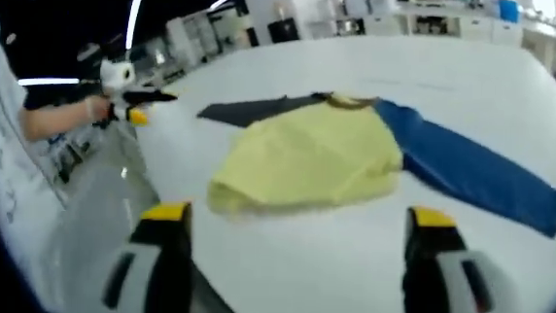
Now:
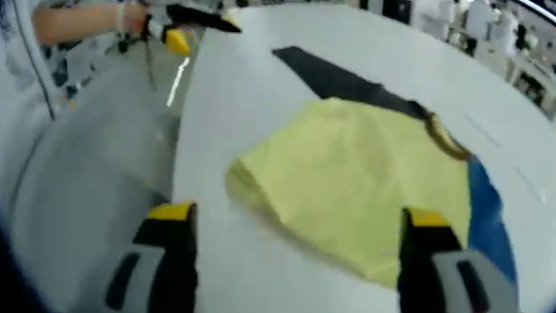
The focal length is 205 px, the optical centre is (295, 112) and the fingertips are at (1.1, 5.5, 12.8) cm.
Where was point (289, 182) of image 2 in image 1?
[252, 179]
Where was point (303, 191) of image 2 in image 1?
[264, 179]
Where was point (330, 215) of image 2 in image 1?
[289, 182]
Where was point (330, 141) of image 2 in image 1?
[264, 147]
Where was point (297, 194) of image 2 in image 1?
[263, 182]
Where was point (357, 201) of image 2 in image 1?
[302, 166]
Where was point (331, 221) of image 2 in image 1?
[292, 184]
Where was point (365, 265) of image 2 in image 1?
[330, 193]
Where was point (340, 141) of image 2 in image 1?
[271, 143]
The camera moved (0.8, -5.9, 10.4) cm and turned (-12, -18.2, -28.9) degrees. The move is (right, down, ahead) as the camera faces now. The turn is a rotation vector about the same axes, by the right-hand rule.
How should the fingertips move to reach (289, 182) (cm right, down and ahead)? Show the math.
In image 1: (252, 179)
Lens distortion: small
Corrected for the turn = (252, 179) rotated by (12, 18.2, 28.9) degrees = (301, 123)
Parallax in y = 123 - 182 = -59 px
Pixels from centre = 123 - 112 = 11 px
Depth = (focal length × move down - pixels from centre × move ahead) / parallax = (205 × (-5.9) - 11 × 10.4) / (-59) = (-1209.5 - 114.4) / (-59) = -1323.9 / (-59) = 22.4 cm
Right of the camera ≈ -0.6 cm
Down from the camera ≈ 7.9 cm
Offset = (right, down, depth) - fingertips = (-0.6, 7.9, 22.4) - (1.1, 5.5, 12.8) = (-1.7, 2.4, 9.6) cm
Between the fingers? no
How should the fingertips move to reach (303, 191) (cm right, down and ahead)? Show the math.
In image 1: (264, 179)
Lens distortion: small
Corrected for the turn = (264, 179) rotated by (12, 18.2, 28.9) degrees = (310, 129)
Parallax in y = 129 - 191 = -62 px
Pixels from centre = 129 - 112 = 17 px
Depth = (focal length × move down - pixels from centre × move ahead) / parallax = (205 × (-5.9) - 17 × 10.4) / (-62) = (-1209.5 - 176.8) / (-62) = -1386.3 / (-62) = 22.4 cm
Right of the camera ≈ 1.0 cm
Down from the camera ≈ 9.0 cm
Offset = (right, down, depth) - fingertips = (1.0, 9.0, 22.4) - (1.1, 5.5, 12.8) = (-0.1, 3.5, 9.6) cm
Between the fingers? no
